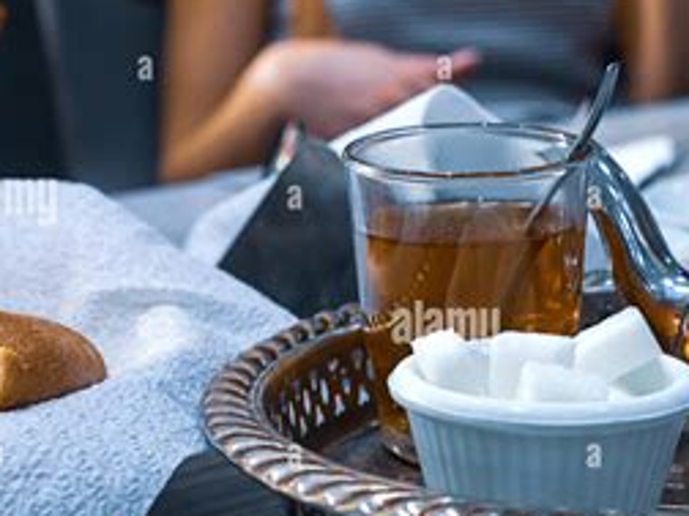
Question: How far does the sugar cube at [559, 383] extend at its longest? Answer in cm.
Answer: 2.3 cm.

